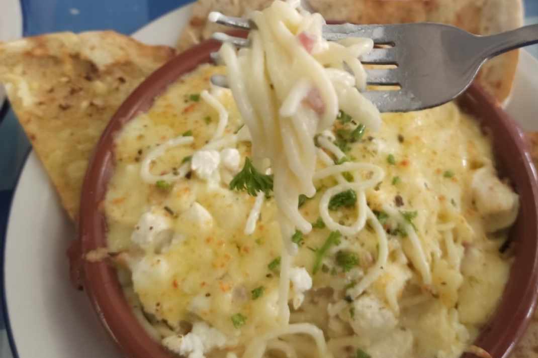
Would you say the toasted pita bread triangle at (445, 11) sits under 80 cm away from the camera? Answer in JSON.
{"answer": true}
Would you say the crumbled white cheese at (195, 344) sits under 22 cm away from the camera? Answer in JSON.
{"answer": false}
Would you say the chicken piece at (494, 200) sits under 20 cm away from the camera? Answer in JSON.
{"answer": false}
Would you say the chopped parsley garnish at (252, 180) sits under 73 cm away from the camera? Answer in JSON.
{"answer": true}
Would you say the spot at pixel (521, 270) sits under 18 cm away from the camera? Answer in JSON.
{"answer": false}
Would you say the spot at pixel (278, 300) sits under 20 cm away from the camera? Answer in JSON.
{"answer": false}
